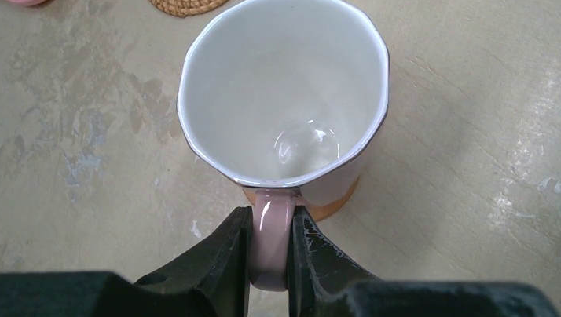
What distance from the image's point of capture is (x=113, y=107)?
29.0cm

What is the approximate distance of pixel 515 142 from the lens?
0.703 feet

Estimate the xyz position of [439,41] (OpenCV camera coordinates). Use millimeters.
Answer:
(113, -83, 235)

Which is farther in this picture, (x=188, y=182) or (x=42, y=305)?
(x=188, y=182)

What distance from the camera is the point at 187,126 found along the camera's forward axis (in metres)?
0.137

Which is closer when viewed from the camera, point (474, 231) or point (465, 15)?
point (474, 231)

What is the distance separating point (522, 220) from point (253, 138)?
17.7 centimetres

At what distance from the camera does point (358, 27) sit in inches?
5.20

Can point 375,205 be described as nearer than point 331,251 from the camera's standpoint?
No

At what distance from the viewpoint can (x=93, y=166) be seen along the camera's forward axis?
0.287 meters

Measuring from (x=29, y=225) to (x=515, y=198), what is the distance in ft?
1.236

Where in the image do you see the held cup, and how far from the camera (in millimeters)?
(282, 85), 176 millimeters

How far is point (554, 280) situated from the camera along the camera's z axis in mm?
199

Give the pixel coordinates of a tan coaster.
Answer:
(340,198)

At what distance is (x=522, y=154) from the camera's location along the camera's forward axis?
21.2cm

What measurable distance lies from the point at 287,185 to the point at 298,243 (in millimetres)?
28

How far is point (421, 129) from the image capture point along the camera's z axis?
23.0cm

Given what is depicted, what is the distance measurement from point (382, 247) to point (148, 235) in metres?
0.177

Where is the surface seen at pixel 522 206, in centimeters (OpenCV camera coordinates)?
(15.4, 3.1, 20.8)
